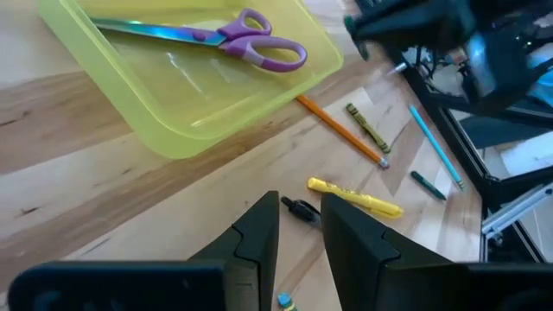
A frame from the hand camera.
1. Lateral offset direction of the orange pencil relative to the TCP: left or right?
right
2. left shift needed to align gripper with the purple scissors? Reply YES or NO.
YES
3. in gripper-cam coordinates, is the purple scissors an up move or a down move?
up
